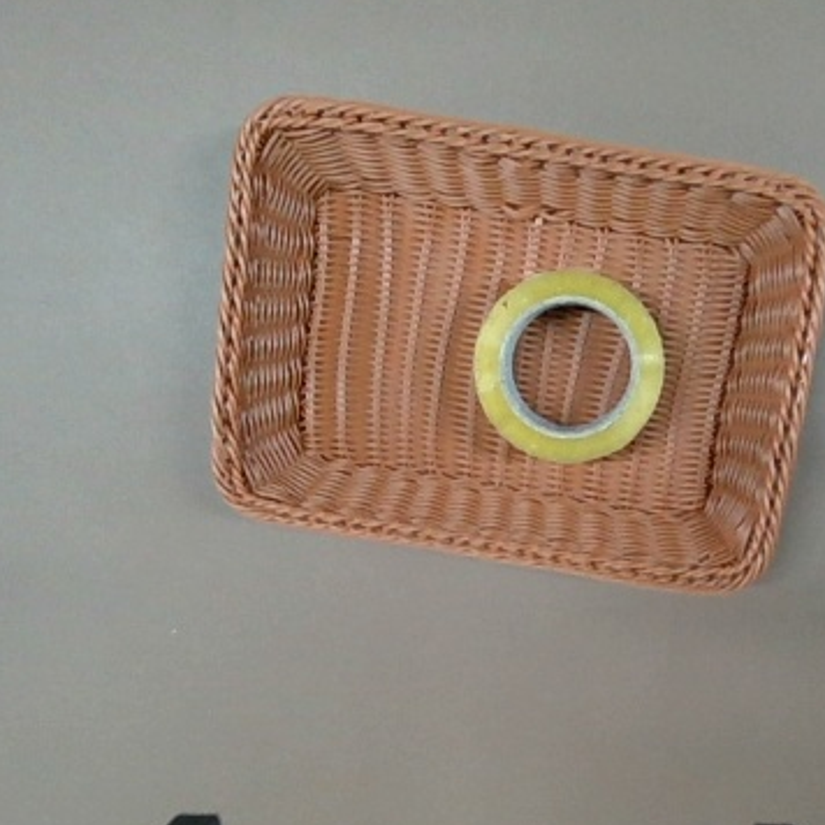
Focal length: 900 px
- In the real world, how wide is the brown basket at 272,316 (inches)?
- Something like 9.6 inches.
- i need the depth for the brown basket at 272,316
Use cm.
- I'd estimate 55.2 centimetres.
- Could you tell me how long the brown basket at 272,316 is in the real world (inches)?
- It comes to about 13.5 inches.
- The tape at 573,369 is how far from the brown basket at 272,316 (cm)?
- Looks like 19.0 centimetres.
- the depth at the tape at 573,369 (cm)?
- It's roughly 58.0 centimetres from the lens.
